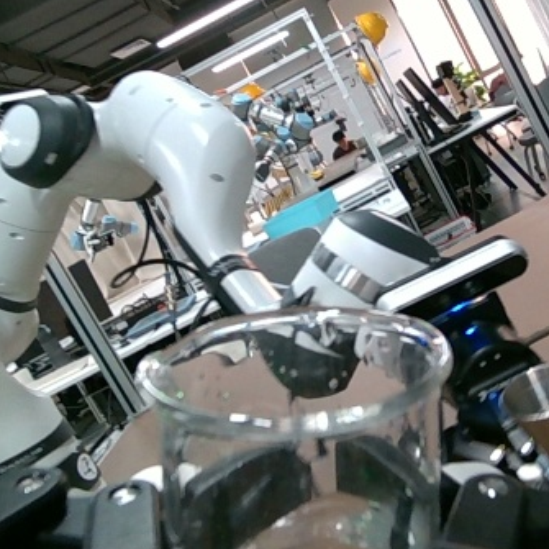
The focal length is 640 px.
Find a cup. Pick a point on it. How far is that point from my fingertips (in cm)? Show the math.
Where the fingertips would meet: pixel (327, 426), depth ~ 16.4 cm
Cup: pixel (344, 487), depth ~ 9.3 cm
Forward = object depth - fingertip depth = 9.3 - 16.4 = -7.1 cm
Right of the fingertips ~ 0.7 cm
Down from the fingertips ~ -1.7 cm
Total distance = sqrt(forward**2 + right**2 + down**2) = sqrt((-7.1)**2 + 0.7**2 + (-1.7)**2) = 7.3 cm
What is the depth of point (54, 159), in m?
0.687
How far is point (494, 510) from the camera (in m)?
0.105
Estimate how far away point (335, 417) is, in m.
0.094
